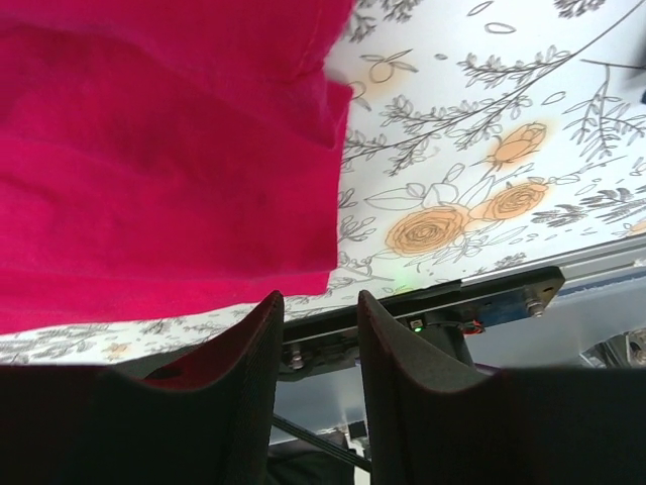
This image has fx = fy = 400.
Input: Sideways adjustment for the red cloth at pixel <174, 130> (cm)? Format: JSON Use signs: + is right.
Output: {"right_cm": -4.1}
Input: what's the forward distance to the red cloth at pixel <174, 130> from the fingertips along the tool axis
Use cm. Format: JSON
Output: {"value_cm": 1.6}
